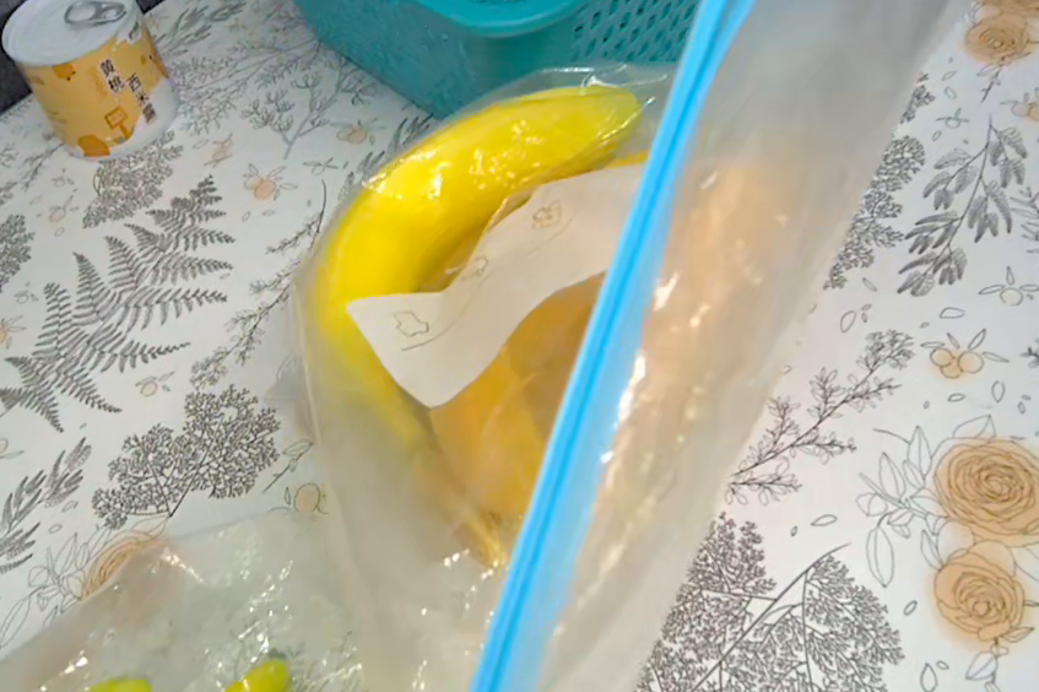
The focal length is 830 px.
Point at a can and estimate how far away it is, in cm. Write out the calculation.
Location: (77, 43)
Edge pixels: (32, 90), (153, 42)
Apparent size = sqrt((153 - 32)**2 + (90 - 42)**2) = 130 px
Real size ~ 6.9 cm
Distance from the camera = focal length * real size / apparent size = 830 * 6.9 / 130 = 44.1 cm
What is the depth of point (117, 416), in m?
0.382
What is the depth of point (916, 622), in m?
0.273
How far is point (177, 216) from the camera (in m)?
0.445
